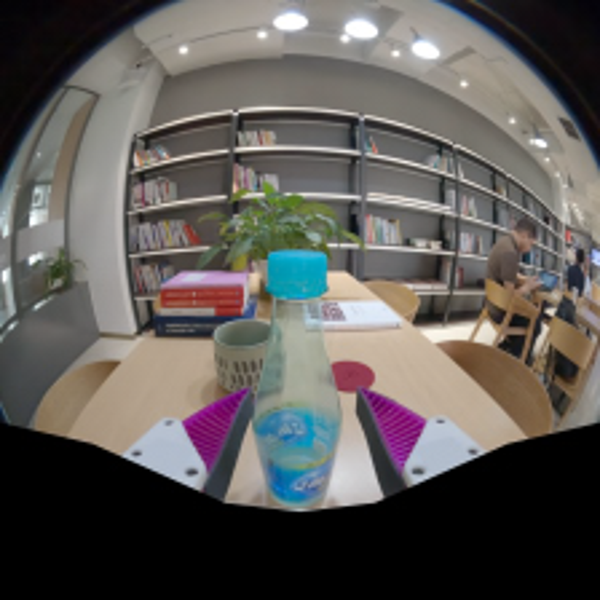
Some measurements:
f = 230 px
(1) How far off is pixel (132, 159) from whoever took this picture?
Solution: 4.8 ft
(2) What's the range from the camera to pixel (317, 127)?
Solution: 6.0 ft
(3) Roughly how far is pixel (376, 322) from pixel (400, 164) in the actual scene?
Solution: 6.4 ft
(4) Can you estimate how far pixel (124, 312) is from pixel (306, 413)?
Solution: 8.0 ft
